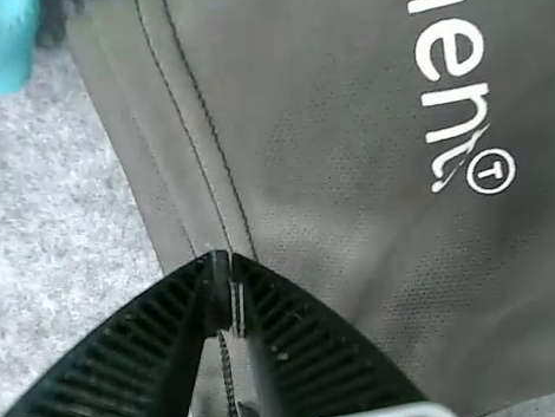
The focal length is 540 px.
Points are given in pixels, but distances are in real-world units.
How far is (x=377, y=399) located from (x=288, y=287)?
33 millimetres

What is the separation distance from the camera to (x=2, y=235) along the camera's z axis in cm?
16.2

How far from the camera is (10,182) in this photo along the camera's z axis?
6.06 inches

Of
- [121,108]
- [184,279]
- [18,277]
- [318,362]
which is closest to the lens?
[318,362]

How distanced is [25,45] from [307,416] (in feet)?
0.337

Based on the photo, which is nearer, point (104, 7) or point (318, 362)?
point (318, 362)

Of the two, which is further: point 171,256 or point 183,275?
point 171,256

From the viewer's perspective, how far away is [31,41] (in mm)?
124

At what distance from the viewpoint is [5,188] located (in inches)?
6.09

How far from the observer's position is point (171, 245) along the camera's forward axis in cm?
15.7

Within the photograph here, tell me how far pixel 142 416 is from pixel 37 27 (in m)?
0.093

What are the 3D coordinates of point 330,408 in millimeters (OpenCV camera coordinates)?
(8, 30, 84)

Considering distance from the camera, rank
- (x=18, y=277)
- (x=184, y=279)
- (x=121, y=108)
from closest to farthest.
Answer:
(x=184, y=279) → (x=121, y=108) → (x=18, y=277)

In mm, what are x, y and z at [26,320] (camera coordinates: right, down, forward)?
(-83, 37, 177)

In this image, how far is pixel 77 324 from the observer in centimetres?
17.9

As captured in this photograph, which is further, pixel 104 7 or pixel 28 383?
pixel 28 383

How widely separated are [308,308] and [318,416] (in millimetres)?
27

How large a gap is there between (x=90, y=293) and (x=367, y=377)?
0.112 meters

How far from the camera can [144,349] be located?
0.095 metres

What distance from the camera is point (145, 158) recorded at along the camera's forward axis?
0.144 m

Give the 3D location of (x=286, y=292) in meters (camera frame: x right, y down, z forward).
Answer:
(0.002, 0.017, 0.111)

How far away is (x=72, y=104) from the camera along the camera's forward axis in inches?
5.67
